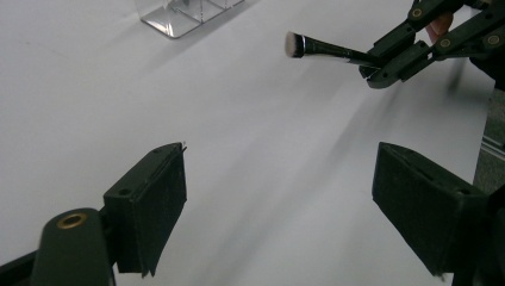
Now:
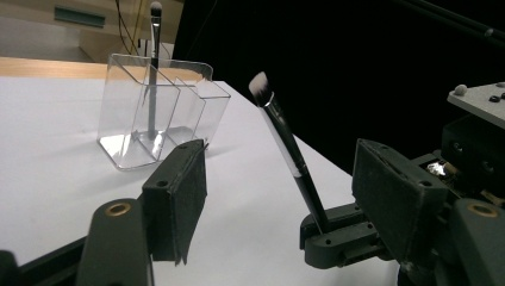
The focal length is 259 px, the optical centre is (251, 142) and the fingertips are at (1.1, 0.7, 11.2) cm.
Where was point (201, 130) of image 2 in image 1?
out of view
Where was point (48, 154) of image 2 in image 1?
[109, 42]
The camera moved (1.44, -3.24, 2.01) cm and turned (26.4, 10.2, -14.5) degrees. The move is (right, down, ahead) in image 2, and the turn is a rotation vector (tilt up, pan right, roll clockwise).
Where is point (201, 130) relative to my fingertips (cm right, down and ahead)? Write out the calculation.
Same point in image 1: out of view, so can't triangulate
Depth by eye ≈ 32.0 cm
Right of the camera = (x - centre x) · depth / focal length = (201 - 251) · 32.0 / 259 = -6.2 cm
Down from the camera = (y - centre y) · depth / focal length = (130 - 142) · 32.0 / 259 = -1.5 cm
Offset = (right, down, depth) - fingertips = (-6.2, -1.5, 32.0) - (1.1, 0.7, 11.2) = (-7.3, -2.2, 20.8) cm
Between the fingers? no
